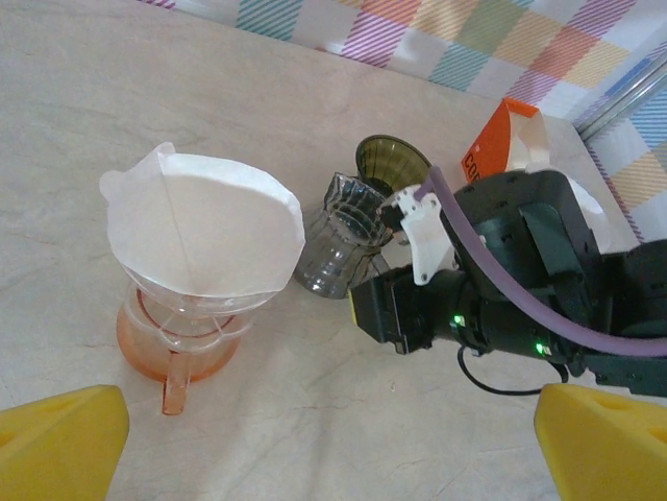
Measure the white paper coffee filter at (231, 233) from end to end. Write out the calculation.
Physical span ≈ 10.7 cm
Endpoints: (108, 199), (299, 252)
Apparent span = sqrt((299 - 108)^2 + (252 - 199)^2) = 198 px
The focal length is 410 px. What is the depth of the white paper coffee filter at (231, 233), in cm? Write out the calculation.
Distance from the camera = focal length * physical span / apparent span = 410 * 10.7 / 198 = 22.2 cm
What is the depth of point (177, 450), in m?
0.32
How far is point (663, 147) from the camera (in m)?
0.78
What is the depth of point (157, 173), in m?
0.24
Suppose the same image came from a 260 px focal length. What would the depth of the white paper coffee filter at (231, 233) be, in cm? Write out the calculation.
Distance from the camera = focal length * physical span / apparent span = 260 * 10.7 / 198 = 14.1 cm
